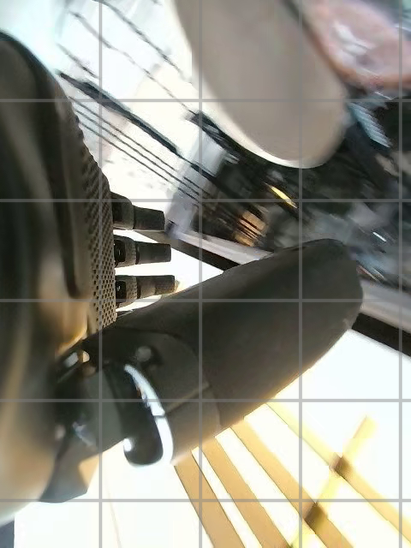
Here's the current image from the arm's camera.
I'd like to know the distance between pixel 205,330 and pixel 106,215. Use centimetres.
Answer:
4.6 centimetres
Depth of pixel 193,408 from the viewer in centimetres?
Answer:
5.0 centimetres
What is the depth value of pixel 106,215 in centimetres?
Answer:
7.6 centimetres
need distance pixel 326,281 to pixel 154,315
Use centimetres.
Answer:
5.8 centimetres
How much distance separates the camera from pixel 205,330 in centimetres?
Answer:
5.6 centimetres
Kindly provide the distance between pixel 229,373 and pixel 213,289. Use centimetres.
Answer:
2.1 centimetres
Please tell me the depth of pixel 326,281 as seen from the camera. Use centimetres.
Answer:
8.5 centimetres
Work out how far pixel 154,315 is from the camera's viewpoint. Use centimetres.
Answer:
5.7 centimetres
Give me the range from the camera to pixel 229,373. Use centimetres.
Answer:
5.6 centimetres
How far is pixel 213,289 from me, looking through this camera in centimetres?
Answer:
6.7 centimetres
